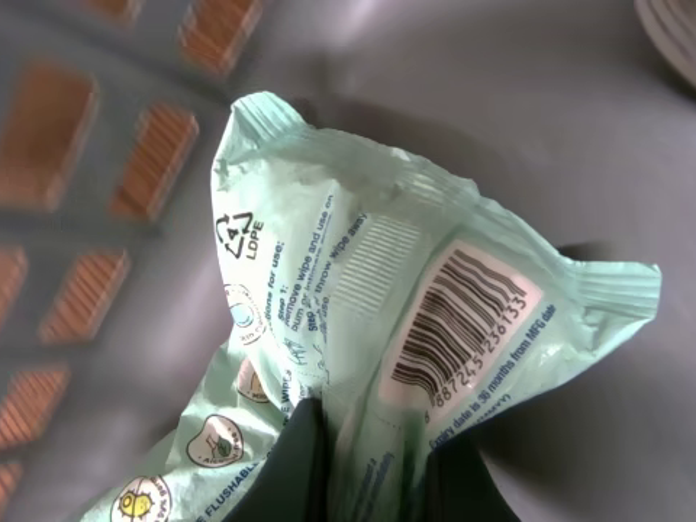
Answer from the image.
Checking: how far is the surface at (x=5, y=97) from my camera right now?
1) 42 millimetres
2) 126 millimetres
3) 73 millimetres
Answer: 3
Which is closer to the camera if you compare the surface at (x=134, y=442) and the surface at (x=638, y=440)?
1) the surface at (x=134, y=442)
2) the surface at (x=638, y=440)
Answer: 2
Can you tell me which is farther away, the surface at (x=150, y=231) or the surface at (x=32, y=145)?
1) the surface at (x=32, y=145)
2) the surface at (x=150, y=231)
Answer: 2
